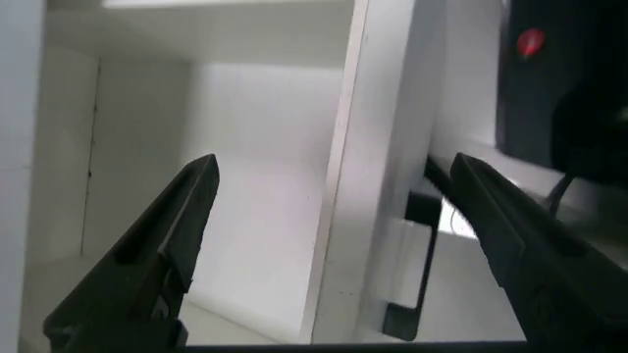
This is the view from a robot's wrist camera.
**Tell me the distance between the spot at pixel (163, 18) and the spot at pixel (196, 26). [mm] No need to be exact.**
23 mm or so.

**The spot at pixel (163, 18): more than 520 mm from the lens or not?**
no

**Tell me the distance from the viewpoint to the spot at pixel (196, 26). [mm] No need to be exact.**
The depth is 243 mm.

